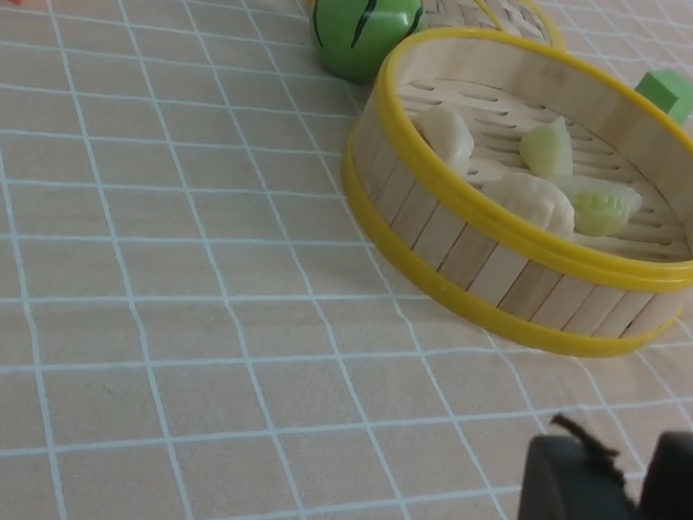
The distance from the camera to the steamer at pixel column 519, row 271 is 19.5 in.
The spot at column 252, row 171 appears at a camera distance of 21.4 in.
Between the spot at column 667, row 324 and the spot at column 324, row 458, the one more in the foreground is the spot at column 324, row 458.
